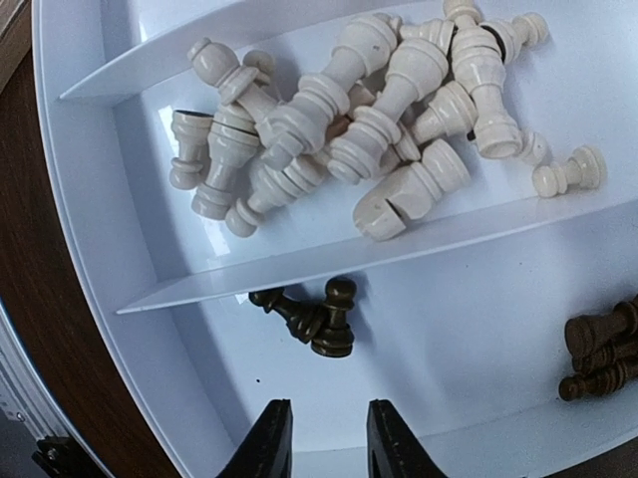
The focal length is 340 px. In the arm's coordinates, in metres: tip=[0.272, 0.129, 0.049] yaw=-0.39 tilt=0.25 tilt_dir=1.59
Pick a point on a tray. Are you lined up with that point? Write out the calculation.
Tray: pixel (449, 340)
Spot straight below the gripper: (338, 356)
Error right in the picture ≈ 0.044 m
Error up in the picture ≈ 0.007 m
Picture right, in the arm's axes = (cos(yaw), sin(yaw)) = (cos(-0.39), sin(-0.39)) = (0.925, -0.380)
Picture up, in the arm's axes = (-sin(yaw), cos(yaw)) = (0.380, 0.925)
Move = error right · picture right + error up · picture up = 0.044 · (0.925, -0.380) + 0.007 · (0.380, 0.925) = (0.043, -0.010) m
Goal = tip + move = (0.272, 0.129) + (0.043, -0.010) = (0.315, 0.119) m
Length of the move = √(0.043² + (-0.010)²) = 0.044 m
Lined up (within 0.02 m)? 0.044 ≥ 0.02, so no
